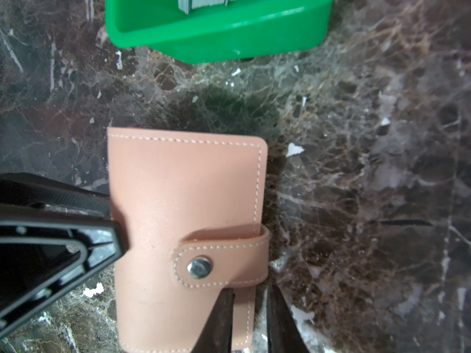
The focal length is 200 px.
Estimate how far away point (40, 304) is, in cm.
8.0
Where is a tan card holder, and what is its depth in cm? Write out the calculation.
Location: (186, 180)
Opposite edges: (127, 240), (268, 237)
Apparent span = √((268 − 127)² + (240 − 237)²) = 141 px
True span ≈ 6.2 cm
Depth = focal length × true span / apparent span = 200 × 6.2 / 141 = 8.8 cm
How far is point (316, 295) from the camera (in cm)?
9.8
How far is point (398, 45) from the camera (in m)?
0.079
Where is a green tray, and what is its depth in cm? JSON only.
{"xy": [212, 34], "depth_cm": 7.0}
